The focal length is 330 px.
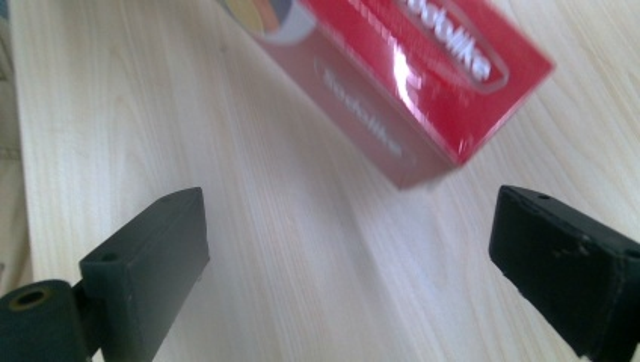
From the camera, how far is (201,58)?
238 mm

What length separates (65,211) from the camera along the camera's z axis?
212 mm

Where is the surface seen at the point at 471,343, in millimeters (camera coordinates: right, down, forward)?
(88, 95, 189)

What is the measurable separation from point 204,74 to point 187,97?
0.021m

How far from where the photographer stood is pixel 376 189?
0.212 metres

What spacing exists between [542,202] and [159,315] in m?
0.096

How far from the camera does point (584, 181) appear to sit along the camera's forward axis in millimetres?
210

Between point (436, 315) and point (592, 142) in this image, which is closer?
point (436, 315)

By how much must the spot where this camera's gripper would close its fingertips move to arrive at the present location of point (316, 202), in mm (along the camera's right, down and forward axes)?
(-11, 8, 98)

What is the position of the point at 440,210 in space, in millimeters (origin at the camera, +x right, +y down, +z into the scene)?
(77, 19, 208)

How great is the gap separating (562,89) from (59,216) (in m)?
0.349

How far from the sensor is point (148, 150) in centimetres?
22.1

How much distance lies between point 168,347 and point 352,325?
0.358 ft

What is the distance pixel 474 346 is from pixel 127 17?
33.0 centimetres

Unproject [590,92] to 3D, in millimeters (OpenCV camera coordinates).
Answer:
(188, -61, 225)

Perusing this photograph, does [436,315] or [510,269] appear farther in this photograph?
[436,315]

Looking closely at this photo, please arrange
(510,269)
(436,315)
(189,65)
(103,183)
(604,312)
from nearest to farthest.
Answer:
(604,312), (510,269), (436,315), (103,183), (189,65)

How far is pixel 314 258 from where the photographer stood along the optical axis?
0.665ft

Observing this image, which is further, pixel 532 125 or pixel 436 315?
pixel 532 125

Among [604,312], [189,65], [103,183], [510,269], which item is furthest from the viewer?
[189,65]

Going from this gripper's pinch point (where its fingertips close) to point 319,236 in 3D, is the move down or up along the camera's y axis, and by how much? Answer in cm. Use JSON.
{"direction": "down", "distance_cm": 2.8}

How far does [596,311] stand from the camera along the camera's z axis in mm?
65

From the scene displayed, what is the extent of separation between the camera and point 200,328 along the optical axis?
0.194m

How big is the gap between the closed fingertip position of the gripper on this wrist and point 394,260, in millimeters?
106

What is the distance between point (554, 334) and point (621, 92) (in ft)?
0.556

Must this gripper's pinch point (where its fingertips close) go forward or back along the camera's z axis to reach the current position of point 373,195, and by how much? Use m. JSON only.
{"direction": "forward", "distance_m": 0.099}

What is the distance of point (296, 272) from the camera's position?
7.90 inches
